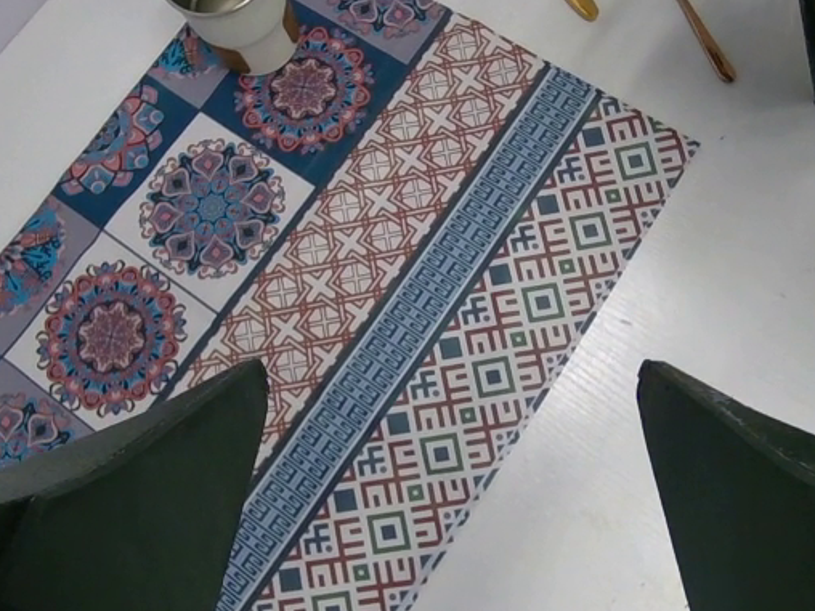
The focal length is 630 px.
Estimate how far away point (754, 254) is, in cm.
43.6
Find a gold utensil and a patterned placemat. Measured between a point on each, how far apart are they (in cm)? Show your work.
Gold utensil: pixel (730, 76), depth: about 46.1 cm
Patterned placemat: pixel (398, 218), depth: about 45.6 cm
Offset across the image: about 26.6 cm
Depth offset = 46.1 - 45.6 = 0.5 cm
Straight-line distance = sqrt(offset across the image^2 + depth offset^2) = sqrt(26.6^2 + 0.5^2) = 26.6 cm
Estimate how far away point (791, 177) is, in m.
0.445
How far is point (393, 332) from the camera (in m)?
0.439
